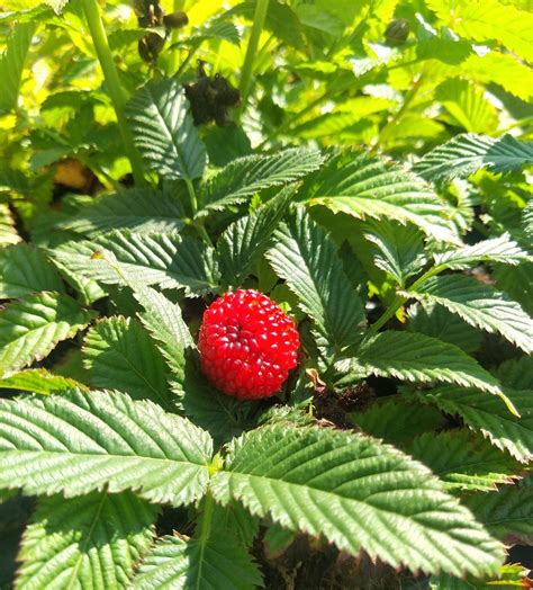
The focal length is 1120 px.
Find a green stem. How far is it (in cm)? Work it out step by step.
Location: (205, 528)
Edges: (198, 579), (209, 492)
Size in the image = √((209 - 198)² + (579 - 492)²) = 88 px
Real size ≈ 1.7 cm
Distance = focal length · real size / size in the image = 1120 · 1.7 / 88 = 21.6 cm
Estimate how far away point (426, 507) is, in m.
0.205
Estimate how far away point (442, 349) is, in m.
0.256
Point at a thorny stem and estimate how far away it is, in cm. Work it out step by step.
Location: (400, 301)
Edges: (364, 337), (442, 265)
Size in the image = √((442 - 364)² + (337 - 265)²) = 106 px
Real size ≈ 2.5 cm
Distance = focal length · real size / size in the image = 1120 · 2.5 / 106 = 26.4 cm
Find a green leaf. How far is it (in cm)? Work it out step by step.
Location: (355, 499)
Edges: (232, 452), (502, 553)
Size in the image = √((502 - 232)² + (553 - 452)²) = 288 px
Real size ≈ 5.4 cm
Distance = focal length · real size / size in the image = 1120 · 5.4 / 288 = 21.0 cm
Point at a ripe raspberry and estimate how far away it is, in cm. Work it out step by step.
Location: (247, 345)
Edges: (236, 292), (258, 399)
Size in the image = √((258 - 236)² + (399 - 292)²) = 109 px
Real size ≈ 2.4 cm
Distance = focal length · real size / size in the image = 1120 · 2.4 / 109 = 24.7 cm
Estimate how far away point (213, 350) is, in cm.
24.8
